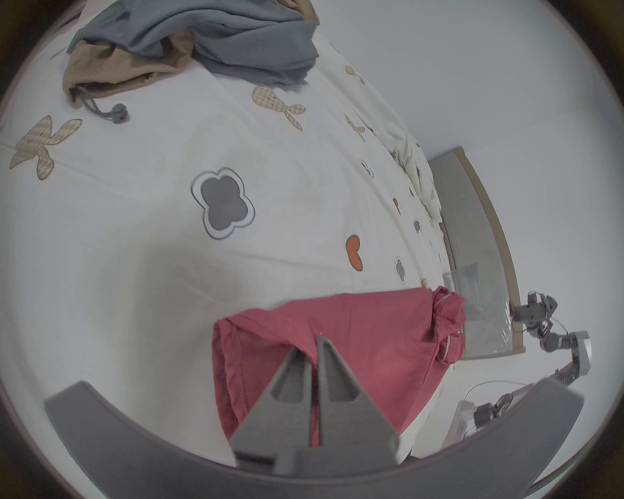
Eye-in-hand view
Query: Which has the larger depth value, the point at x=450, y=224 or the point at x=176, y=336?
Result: The point at x=450, y=224.
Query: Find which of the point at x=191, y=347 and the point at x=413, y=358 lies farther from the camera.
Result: The point at x=413, y=358.
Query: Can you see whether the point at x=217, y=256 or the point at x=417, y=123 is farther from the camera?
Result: The point at x=417, y=123.
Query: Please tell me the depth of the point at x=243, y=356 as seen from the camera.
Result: 3.1 inches.
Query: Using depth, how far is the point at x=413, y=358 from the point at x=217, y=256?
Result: 9.4 inches.
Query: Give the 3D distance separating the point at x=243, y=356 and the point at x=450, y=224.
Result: 53.5 inches.
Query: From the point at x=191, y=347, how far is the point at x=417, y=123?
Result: 55.9 inches.
